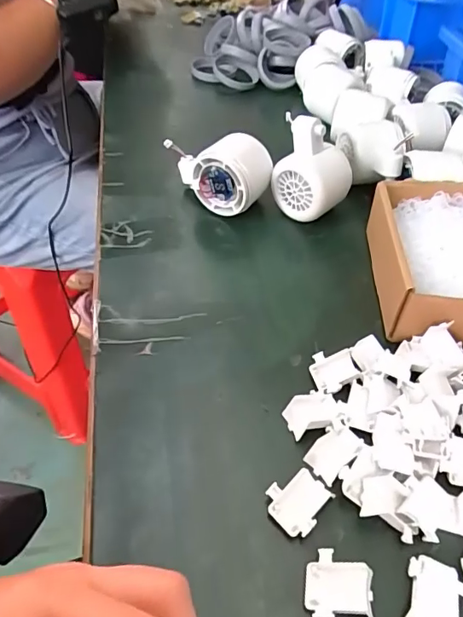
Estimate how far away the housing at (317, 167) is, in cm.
42.4
